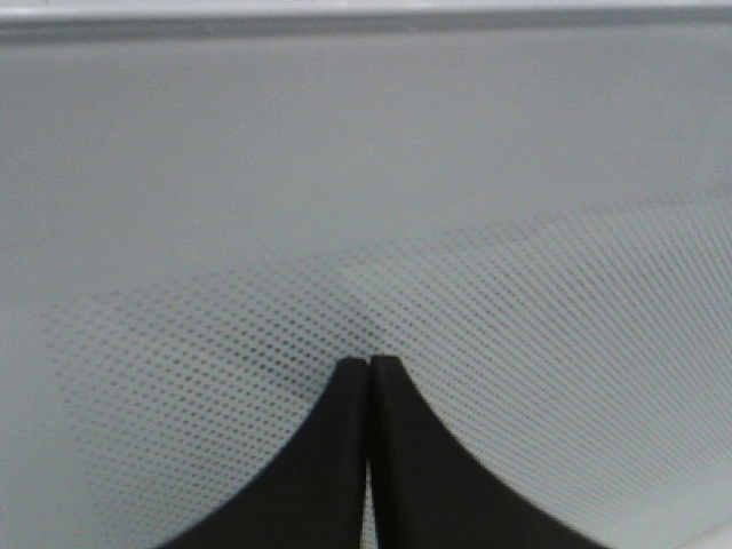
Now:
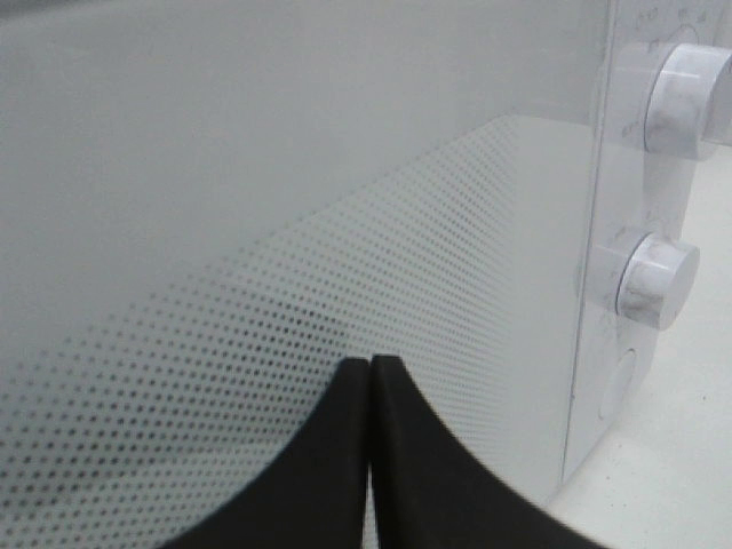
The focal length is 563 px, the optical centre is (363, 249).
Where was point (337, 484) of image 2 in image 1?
on the gripper
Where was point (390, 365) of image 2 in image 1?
on the gripper
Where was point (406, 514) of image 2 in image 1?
on the gripper
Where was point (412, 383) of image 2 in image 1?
on the gripper
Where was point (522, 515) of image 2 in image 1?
on the gripper
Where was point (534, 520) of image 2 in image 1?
on the gripper
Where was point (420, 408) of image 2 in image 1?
on the gripper
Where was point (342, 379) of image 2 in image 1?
on the gripper
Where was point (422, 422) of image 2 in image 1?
on the gripper
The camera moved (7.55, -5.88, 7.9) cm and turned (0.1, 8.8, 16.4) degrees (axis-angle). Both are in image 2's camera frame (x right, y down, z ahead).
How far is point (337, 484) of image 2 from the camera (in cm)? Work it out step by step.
Same point in image 1: it moves with the camera, so can't triangulate
Depth ≈ 7.2 cm
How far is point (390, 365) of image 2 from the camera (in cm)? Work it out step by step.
Same point in image 1: it moves with the camera, so can't triangulate
Depth ≈ 11.0 cm
